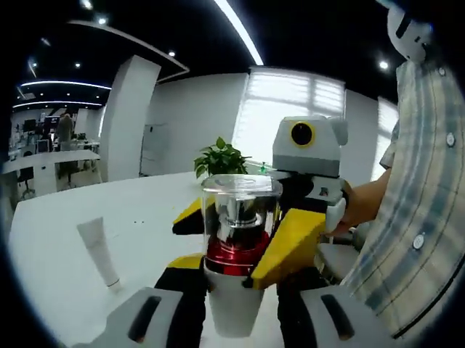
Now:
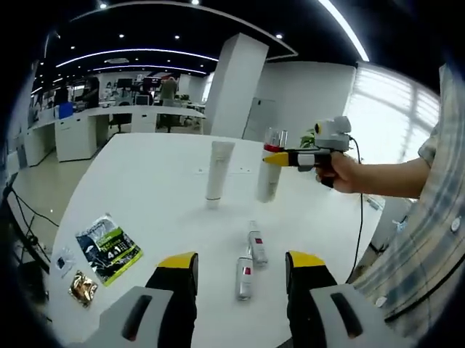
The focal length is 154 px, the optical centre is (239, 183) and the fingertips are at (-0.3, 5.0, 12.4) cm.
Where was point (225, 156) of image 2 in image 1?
[98, 238]
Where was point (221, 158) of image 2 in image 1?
[95, 242]
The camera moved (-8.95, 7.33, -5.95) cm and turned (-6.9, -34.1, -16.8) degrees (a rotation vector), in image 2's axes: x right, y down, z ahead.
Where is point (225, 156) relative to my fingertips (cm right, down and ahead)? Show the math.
Same point in image 1: (98, 238)
Lens distortion: too large to triangulate
Depth by eye ≈ 35.1 cm
Right of the camera ≈ -3.2 cm
Down from the camera ≈ -6.4 cm
Offset = (right, down, depth) - fingertips = (-3.2, -6.4, 35.1) - (-0.3, 5.0, 12.4) = (-2.9, -11.4, 22.7) cm
Between the fingers? no
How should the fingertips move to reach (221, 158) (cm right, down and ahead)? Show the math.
Same point in image 1: (95, 242)
Lens distortion: too large to triangulate
Depth by eye ≈ 34.7 cm
Right of the camera ≈ -4.2 cm
Down from the camera ≈ -5.8 cm
Offset = (right, down, depth) - fingertips = (-4.2, -5.8, 34.7) - (-0.3, 5.0, 12.4) = (-3.9, -10.8, 22.3) cm
Between the fingers? no
